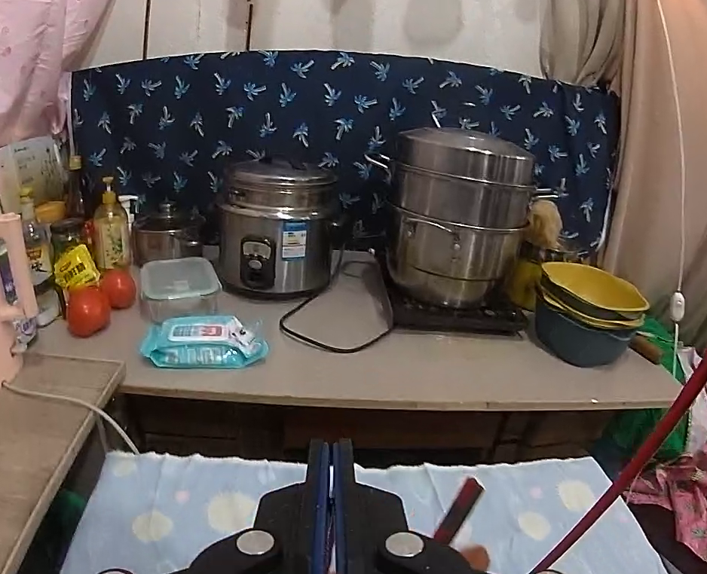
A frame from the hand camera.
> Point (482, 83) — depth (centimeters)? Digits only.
104.4
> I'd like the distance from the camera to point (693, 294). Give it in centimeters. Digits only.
112.3
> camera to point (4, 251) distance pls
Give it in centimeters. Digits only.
52.1
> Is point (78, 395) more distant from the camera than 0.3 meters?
Yes
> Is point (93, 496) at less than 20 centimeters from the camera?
No
